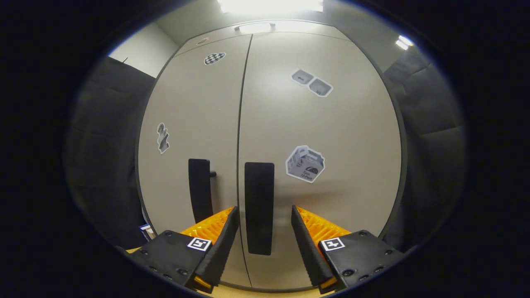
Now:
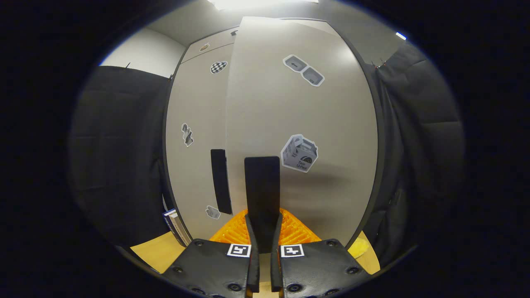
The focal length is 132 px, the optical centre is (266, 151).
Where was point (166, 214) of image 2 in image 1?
[143, 228]
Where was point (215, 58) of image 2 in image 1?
[213, 50]
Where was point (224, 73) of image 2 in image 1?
[219, 64]
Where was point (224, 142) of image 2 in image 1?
[206, 149]
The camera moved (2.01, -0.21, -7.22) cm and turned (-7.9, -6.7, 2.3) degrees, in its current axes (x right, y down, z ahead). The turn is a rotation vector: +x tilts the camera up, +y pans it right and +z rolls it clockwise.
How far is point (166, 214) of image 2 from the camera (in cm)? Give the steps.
Same point in image 1: (143, 228)
Lens distortion: too large to triangulate
Estimated depth ≈ 41.5 cm
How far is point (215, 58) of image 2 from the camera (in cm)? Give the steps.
Same point in image 1: (213, 50)
Lens distortion: too large to triangulate
Estimated depth ≈ 24.3 cm
